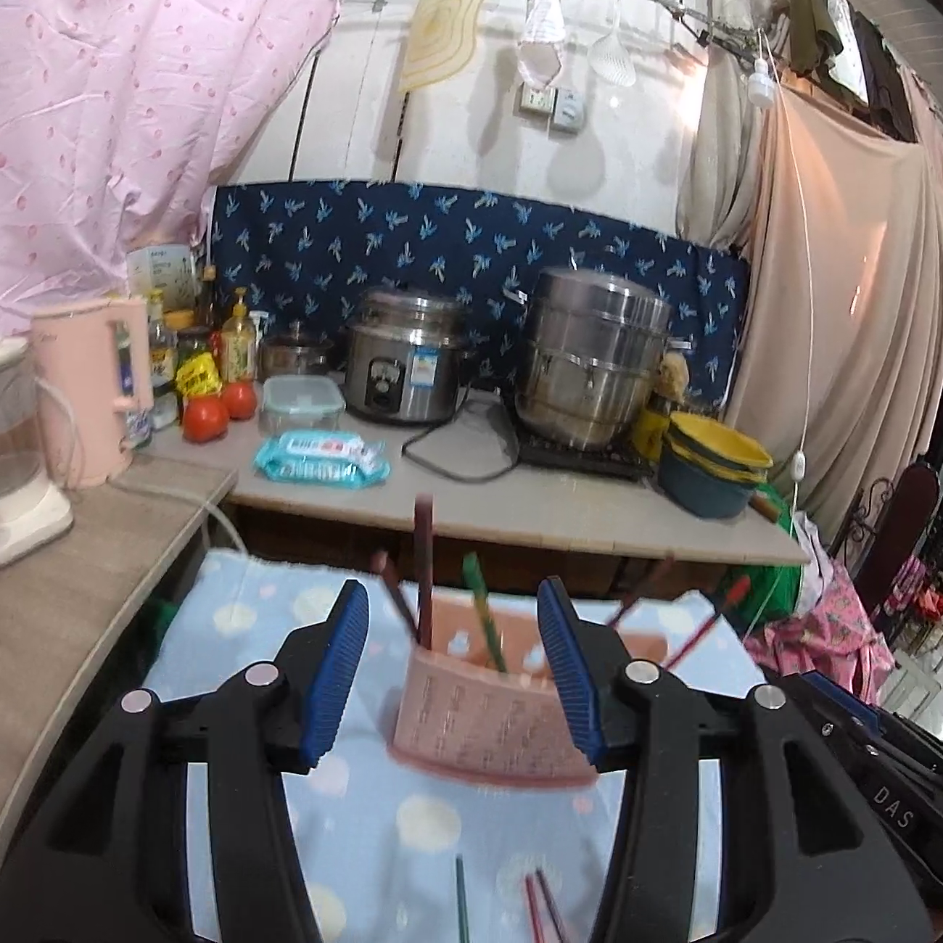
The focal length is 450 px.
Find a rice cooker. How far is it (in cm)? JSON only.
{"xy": [407, 363], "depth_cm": 81.2}
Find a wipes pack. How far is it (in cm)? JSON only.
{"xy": [323, 458], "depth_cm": 64.0}
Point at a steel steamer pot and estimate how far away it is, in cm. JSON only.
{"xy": [595, 363], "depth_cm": 73.3}
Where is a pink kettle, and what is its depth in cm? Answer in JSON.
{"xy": [95, 392], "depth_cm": 43.8}
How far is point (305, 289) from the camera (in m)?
1.041
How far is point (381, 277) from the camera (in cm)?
101.8
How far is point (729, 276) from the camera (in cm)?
95.4
